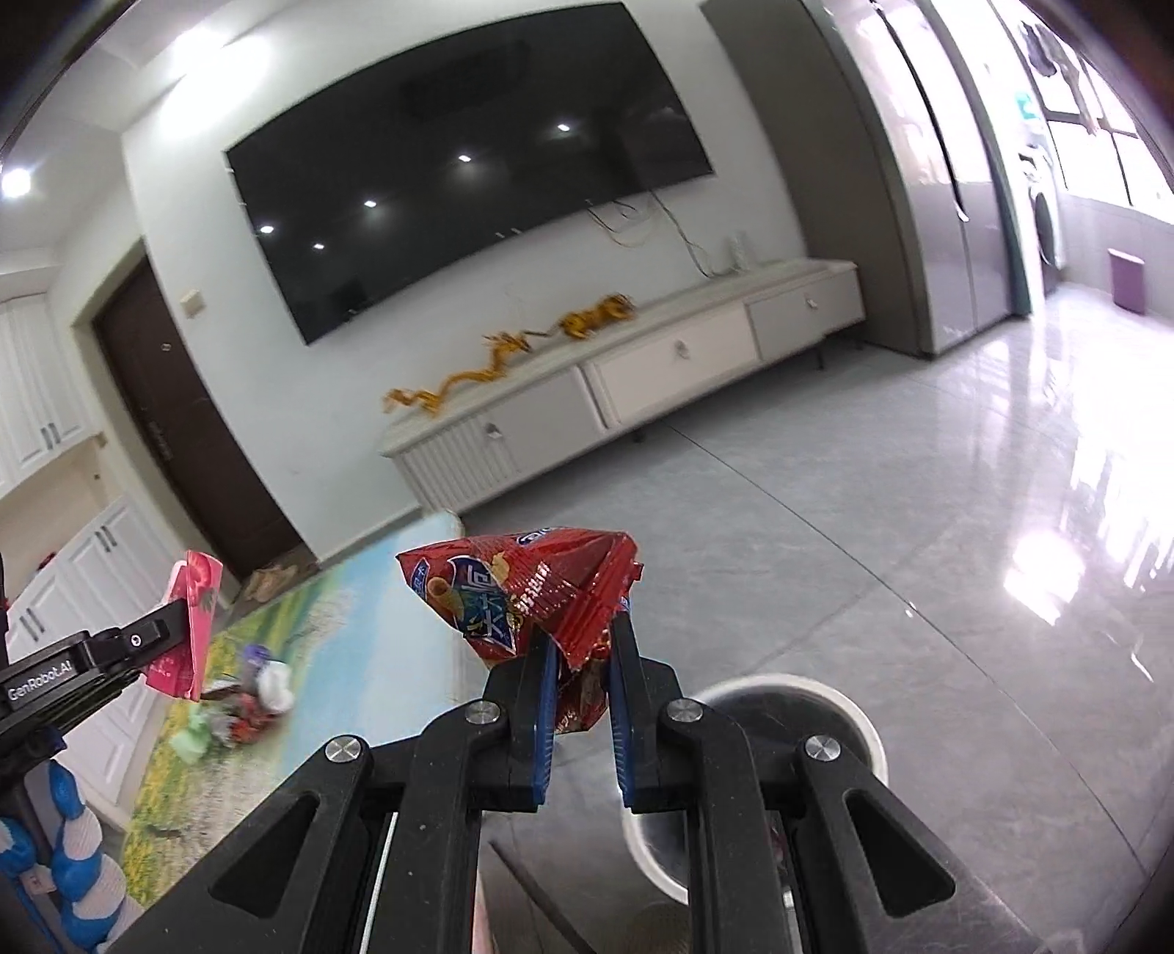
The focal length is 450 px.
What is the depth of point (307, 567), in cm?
185.5
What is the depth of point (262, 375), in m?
1.28
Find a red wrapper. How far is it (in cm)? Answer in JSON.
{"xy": [564, 581], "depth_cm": 10.9}
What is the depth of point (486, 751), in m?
0.07
